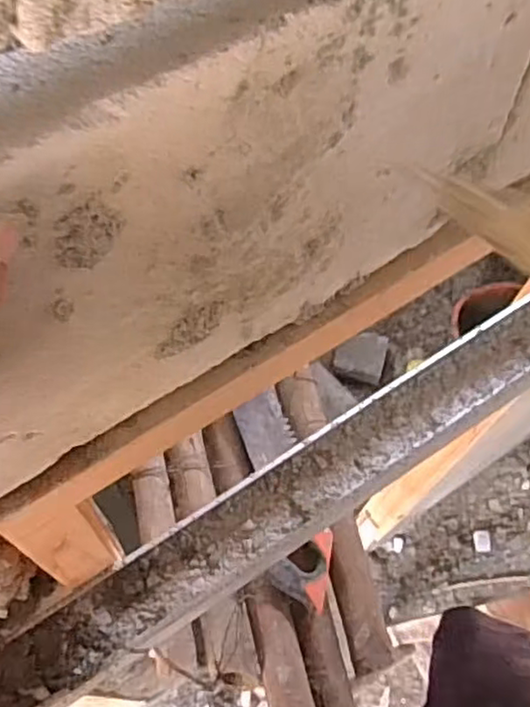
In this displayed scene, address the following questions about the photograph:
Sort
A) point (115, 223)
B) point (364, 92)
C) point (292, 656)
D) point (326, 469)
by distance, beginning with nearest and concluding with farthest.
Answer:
point (115, 223)
point (364, 92)
point (326, 469)
point (292, 656)

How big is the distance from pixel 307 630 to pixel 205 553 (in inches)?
10.26

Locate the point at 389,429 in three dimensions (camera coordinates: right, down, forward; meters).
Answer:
(0.118, 0.075, 0.648)

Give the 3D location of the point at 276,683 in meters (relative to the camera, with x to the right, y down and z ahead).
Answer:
(0.011, 0.371, 0.723)

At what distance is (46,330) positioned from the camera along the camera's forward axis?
27.2 centimetres

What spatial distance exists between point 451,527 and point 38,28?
2528mm

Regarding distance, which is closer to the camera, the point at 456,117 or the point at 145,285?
the point at 145,285

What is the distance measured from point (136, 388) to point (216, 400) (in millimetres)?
66

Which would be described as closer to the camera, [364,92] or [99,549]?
[364,92]

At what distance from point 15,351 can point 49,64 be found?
115mm

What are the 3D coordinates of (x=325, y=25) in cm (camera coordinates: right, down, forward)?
(2.1, -12.1, 25.0)

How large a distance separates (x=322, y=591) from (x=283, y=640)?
7.2cm

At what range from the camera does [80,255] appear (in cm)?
25.0

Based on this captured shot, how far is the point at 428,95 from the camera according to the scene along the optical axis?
12.73 inches

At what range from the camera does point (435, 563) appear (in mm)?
2426

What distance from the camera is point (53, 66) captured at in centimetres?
22.4

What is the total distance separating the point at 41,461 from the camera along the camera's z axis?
0.342 meters

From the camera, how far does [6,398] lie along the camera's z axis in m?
0.286

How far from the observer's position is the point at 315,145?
0.974ft

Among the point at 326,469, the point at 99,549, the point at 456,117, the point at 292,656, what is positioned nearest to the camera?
the point at 456,117

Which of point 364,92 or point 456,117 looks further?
point 456,117

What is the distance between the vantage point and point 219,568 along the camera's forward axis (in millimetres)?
577

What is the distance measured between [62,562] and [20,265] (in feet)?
0.987
